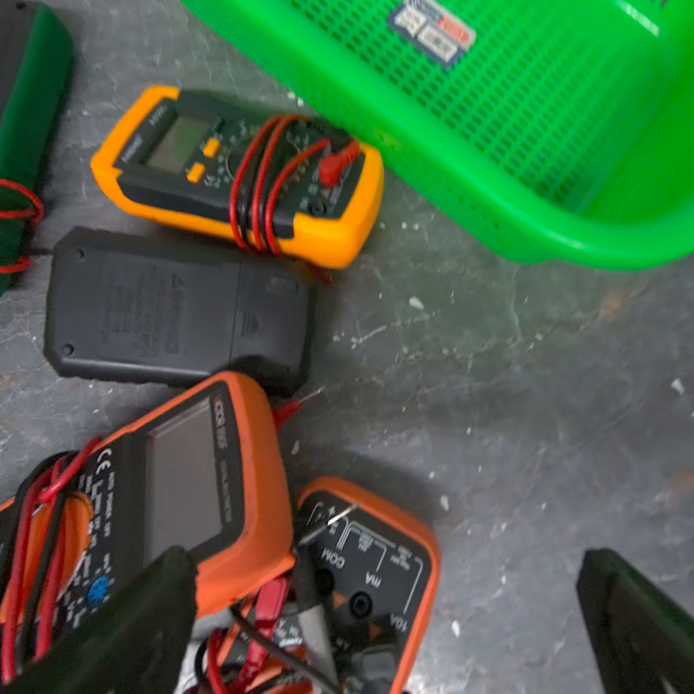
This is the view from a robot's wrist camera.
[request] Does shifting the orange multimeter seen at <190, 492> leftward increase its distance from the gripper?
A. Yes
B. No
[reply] A. Yes
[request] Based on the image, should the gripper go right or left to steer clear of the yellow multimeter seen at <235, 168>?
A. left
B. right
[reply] B. right
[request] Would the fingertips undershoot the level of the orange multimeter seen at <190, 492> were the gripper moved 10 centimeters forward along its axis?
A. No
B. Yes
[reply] A. No
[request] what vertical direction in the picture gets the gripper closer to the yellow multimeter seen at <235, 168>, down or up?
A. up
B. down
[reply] A. up
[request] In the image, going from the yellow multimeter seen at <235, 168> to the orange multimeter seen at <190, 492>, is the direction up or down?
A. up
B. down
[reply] B. down
